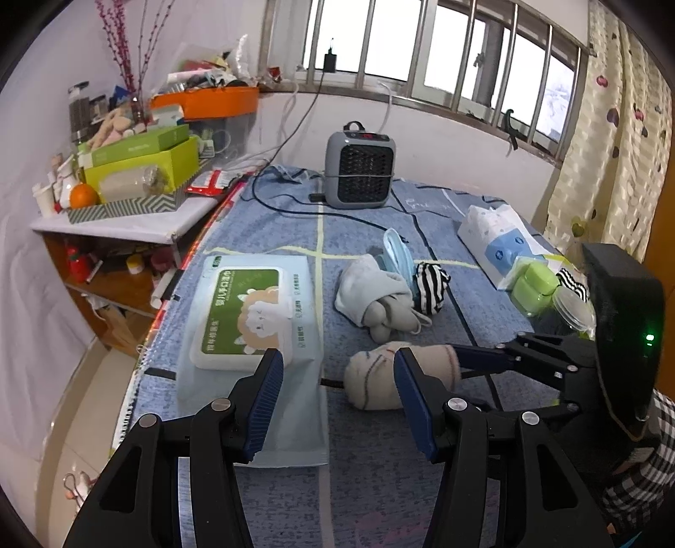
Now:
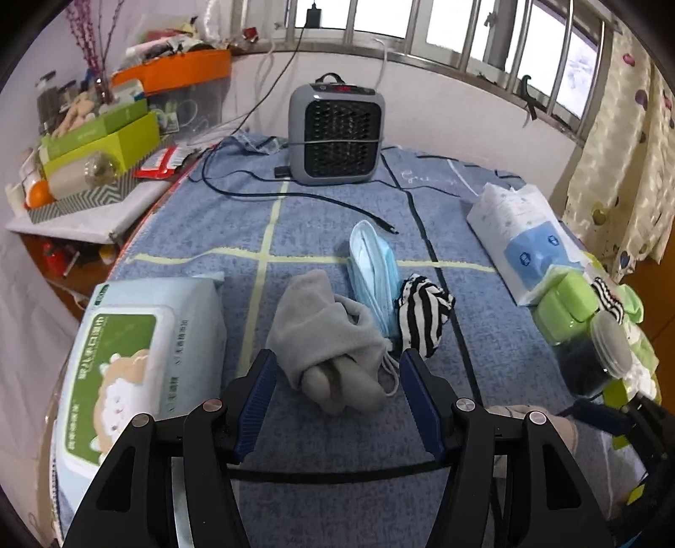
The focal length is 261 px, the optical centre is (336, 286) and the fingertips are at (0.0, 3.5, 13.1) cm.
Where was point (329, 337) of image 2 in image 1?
[382, 285]
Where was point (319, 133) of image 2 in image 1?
[350, 169]
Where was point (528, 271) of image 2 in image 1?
[502, 263]
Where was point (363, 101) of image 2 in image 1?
[381, 146]
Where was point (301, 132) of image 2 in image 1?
[337, 168]
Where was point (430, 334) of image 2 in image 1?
[437, 293]
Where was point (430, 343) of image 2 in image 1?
[438, 298]
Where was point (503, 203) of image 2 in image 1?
[483, 219]
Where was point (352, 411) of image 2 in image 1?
[397, 333]
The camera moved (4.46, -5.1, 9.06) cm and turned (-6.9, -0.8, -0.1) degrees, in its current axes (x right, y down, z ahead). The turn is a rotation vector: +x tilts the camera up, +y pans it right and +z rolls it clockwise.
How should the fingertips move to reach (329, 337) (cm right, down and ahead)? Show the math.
Same point in image 1: (382, 285)
Lens distortion: small
Corrected for the turn = (382, 285) rotated by (6.9, 0.8, 0.1) degrees = (386, 253)
Disparity in y = 253 − 337 = -84 px
Pixels from centre = 253 − 286 = -33 px
Depth = (focal length × move down − pixels from centre × move ahead) ÷ disparity = (261 × (-5.1) − (-33) × 9.06) ÷ (-84) = (-1331.1 − (-298.98)) ÷ (-84) = -1032.12 ÷ (-84) = 12.3 cm
Right of the camera = (x − centre x) × depth ÷ focal length = (329 − 336) × 12.3 ÷ 261 = -0.3 cm
Down from the camera = (y − centre y) × depth ÷ focal length = (337 − 286) × 12.3 ÷ 261 = 2.4 cm
Offset = (right, down, depth) − fingertips = (-0.3, 2.4, 12.3) − (0.0, 3.5, 13.1) = (-0.3, -1.1, -0.8) cm
Is that point where the fingertips would close? maybe
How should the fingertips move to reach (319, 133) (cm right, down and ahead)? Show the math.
Same point in image 1: (350, 169)
Lens distortion: too large to triangulate
Depth by eye ≈ 25.6 cm
Right of the camera ≈ -2.0 cm
Down from the camera ≈ -17.3 cm
Offset = (right, down, depth) − fingertips = (-2.0, -17.3, 25.6) − (0.0, 3.5, 13.1) = (-2.0, -20.8, 12.5) cm
Is that point where the fingertips would close? no
